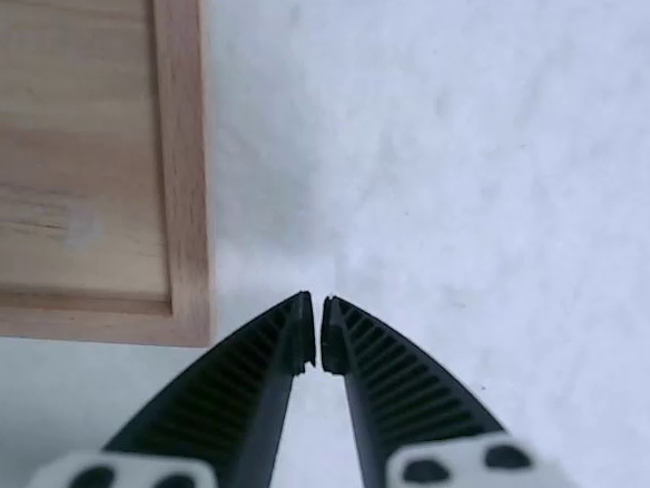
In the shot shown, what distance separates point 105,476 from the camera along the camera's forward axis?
74mm

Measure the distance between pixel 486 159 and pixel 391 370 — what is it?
6.5 centimetres

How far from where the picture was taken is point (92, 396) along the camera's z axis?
6.70 inches

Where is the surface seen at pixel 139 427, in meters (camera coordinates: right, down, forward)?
(-0.031, 0.031, 0.088)

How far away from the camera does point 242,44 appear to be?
12.5 centimetres

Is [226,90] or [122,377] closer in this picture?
[226,90]

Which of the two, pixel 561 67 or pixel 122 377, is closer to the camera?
pixel 561 67

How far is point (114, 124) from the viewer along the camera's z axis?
0.435ft

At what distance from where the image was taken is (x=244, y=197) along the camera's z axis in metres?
0.14

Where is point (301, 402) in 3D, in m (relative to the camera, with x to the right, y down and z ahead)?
(-0.008, 0.052, 0.167)

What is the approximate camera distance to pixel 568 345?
0.507ft

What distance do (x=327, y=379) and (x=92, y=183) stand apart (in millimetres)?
90

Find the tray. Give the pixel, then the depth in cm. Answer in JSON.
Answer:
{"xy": [187, 194], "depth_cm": 13.6}

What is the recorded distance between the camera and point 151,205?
0.461 ft

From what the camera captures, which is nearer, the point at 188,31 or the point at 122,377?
the point at 188,31

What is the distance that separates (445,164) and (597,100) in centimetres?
4.1

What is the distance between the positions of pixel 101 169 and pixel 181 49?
0.130ft

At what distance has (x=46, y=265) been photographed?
5.90 inches
